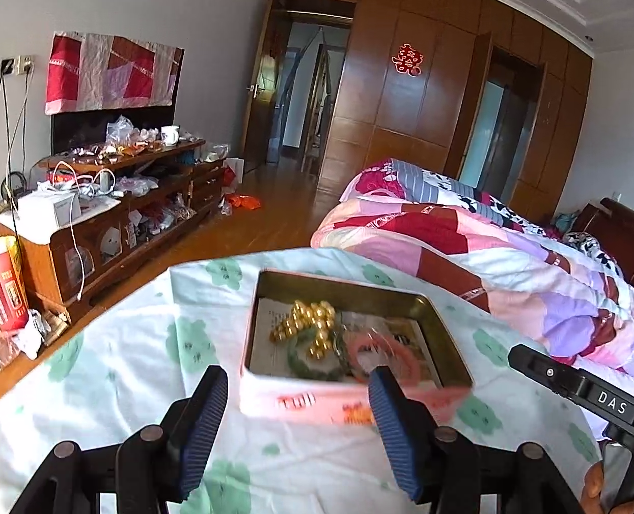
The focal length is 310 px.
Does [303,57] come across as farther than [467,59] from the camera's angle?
Yes

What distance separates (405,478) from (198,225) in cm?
202.6

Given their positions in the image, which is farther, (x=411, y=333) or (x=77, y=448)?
(x=411, y=333)

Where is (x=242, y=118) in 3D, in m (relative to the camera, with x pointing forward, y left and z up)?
(2.945, 0.741, 1.444)

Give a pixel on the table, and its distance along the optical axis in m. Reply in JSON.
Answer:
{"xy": [130, 383], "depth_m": 0.201}

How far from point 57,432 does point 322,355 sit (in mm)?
234

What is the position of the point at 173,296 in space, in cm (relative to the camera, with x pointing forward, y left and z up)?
(30.5, 15.1, -4.0)

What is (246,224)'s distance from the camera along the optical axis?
2.102m

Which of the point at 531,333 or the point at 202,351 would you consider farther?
the point at 531,333

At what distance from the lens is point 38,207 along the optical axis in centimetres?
71.1

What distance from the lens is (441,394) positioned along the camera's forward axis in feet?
0.737

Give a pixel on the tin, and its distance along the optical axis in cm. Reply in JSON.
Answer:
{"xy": [352, 401], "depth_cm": 21.6}

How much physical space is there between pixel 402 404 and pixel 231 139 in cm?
316.6

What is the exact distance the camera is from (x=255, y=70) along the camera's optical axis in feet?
9.074

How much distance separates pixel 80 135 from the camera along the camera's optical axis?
3.421 ft

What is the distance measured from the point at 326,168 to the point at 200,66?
1.670m

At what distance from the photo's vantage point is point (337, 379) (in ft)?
0.847

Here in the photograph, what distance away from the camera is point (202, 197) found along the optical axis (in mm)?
1887

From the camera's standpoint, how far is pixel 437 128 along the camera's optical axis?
2.782 metres
